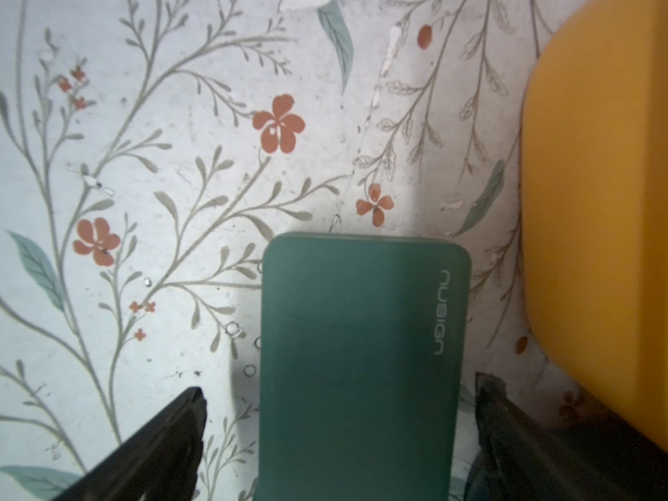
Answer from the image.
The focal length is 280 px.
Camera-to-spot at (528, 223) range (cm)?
About 11.1 cm
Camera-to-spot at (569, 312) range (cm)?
About 9.5 cm
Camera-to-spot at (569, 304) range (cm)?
About 9.4 cm
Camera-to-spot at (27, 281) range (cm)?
About 10.4 cm
